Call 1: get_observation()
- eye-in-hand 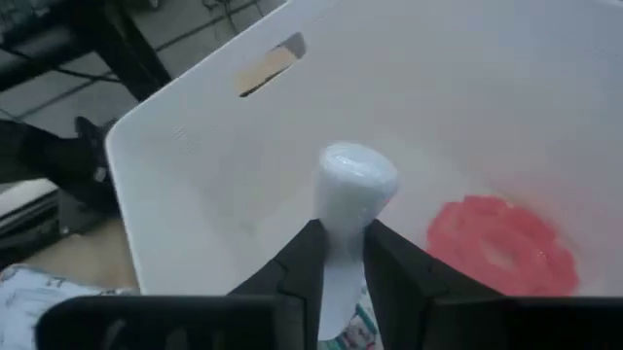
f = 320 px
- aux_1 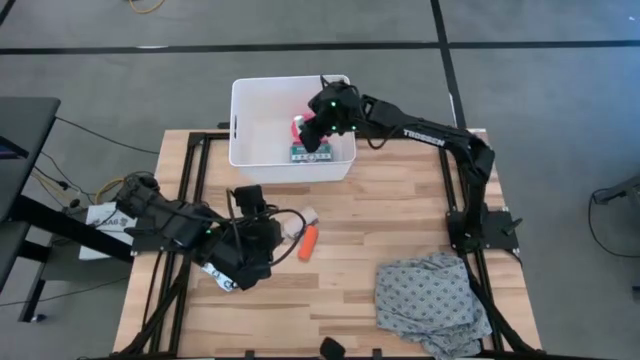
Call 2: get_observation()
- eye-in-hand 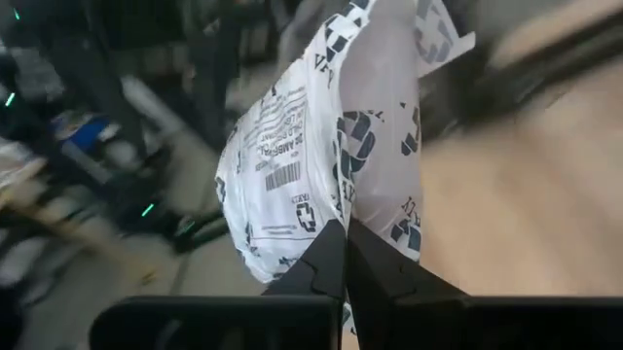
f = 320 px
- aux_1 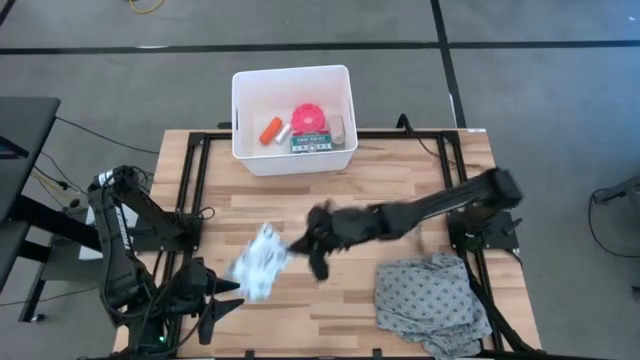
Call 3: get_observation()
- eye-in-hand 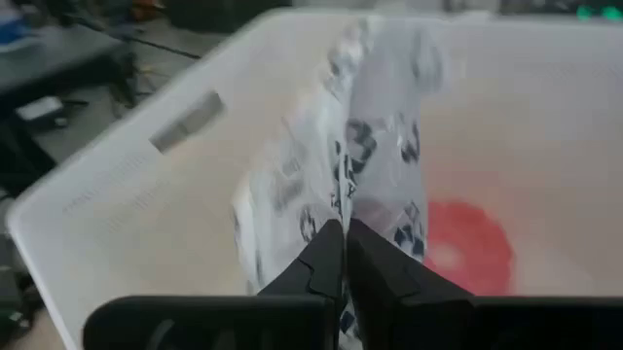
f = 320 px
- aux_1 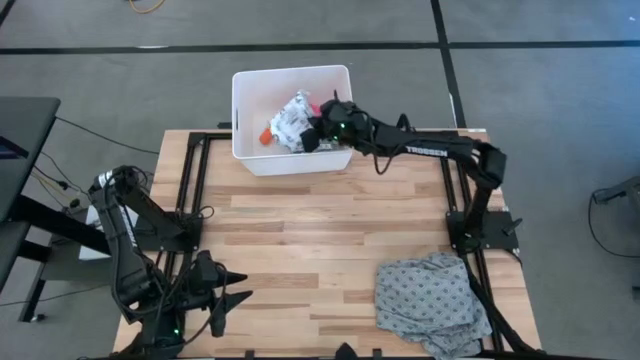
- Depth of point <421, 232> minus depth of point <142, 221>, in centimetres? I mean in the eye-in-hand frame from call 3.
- roughly -16.2 centimeters
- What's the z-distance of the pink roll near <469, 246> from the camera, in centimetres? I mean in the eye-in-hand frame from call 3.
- roughly 30.9 centimeters
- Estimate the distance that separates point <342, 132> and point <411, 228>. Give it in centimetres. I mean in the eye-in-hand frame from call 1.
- roughly 14.3 centimeters
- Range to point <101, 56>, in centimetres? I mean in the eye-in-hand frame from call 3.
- roughly 80.0 centimeters
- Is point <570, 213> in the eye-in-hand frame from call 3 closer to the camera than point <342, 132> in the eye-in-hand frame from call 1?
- yep
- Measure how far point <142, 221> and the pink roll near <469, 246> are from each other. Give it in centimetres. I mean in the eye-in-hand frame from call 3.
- roughly 31.4 centimeters
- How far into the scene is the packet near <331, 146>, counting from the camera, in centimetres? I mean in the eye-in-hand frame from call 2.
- roughly 11.1 centimeters
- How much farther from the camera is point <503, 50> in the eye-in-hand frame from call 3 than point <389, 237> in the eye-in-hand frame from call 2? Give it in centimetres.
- 8.3 centimeters
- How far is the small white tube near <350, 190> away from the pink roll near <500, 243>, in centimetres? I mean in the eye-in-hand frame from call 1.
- roughly 24.8 centimeters
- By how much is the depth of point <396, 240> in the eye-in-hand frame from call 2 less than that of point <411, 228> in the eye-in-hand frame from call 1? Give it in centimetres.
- 22.0 centimeters
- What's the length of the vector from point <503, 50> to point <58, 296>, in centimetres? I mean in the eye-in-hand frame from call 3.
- roughly 33.1 centimeters
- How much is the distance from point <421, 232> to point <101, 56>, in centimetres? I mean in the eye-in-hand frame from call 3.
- roughly 94.7 centimeters
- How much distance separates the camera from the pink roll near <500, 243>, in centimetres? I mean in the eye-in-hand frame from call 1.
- roughly 28.7 centimeters
